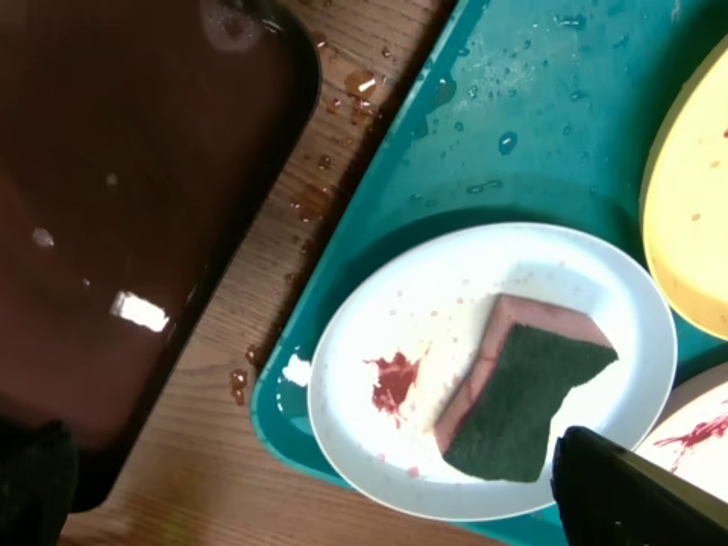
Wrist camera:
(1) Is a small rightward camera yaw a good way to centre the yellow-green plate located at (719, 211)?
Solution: yes
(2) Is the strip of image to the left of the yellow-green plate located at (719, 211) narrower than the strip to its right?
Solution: no
